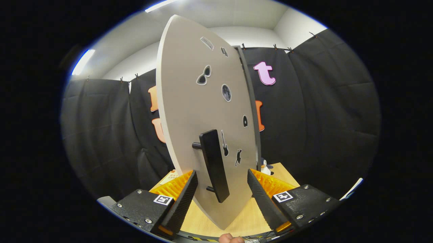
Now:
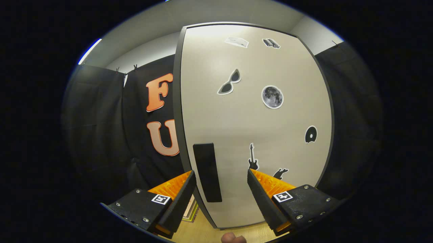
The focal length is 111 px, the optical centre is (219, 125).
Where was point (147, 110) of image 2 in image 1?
[151, 110]
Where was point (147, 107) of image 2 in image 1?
[151, 108]
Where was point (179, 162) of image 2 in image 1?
hidden
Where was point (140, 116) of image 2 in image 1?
[146, 115]
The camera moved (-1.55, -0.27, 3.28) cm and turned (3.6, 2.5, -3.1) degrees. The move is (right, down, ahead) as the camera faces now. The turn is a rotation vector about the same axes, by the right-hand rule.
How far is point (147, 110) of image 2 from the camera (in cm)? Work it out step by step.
In image 1: (151, 110)
Lens distortion: too large to triangulate
Depth by eye ≈ 37.1 cm
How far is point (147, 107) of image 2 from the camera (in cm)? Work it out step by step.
In image 1: (151, 108)
Lens distortion: too large to triangulate
Depth by eye ≈ 37.1 cm
